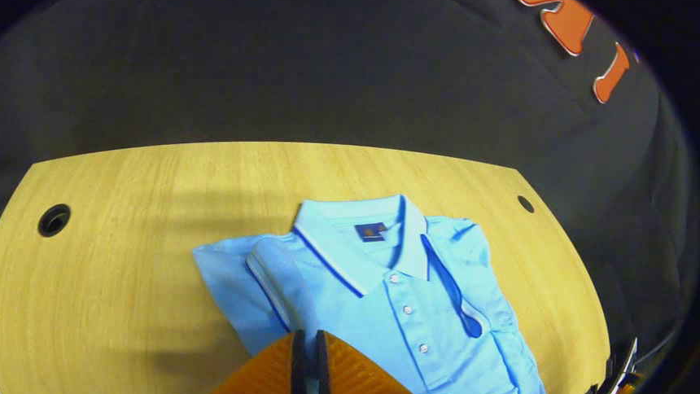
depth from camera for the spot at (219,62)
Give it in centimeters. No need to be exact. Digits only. 23
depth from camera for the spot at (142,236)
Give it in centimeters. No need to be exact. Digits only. 20
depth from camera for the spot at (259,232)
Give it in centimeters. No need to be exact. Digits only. 25
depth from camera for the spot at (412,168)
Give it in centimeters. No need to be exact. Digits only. 42
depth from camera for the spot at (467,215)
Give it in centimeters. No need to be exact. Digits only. 38
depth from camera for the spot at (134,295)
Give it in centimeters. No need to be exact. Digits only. 15
